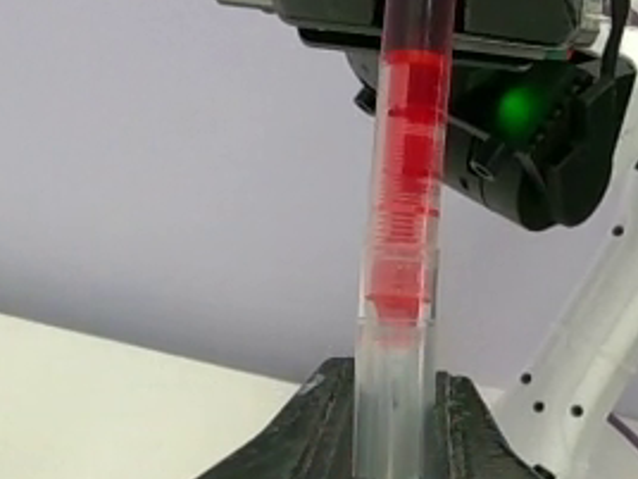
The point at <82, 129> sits 81.1 cm from the camera.
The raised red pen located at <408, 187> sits 13.0 cm from the camera.
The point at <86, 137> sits 81.4 cm from the camera.
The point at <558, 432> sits 50.9 cm from the camera.
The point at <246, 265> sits 84.0 cm from the camera.
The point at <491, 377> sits 85.4 cm from the camera.
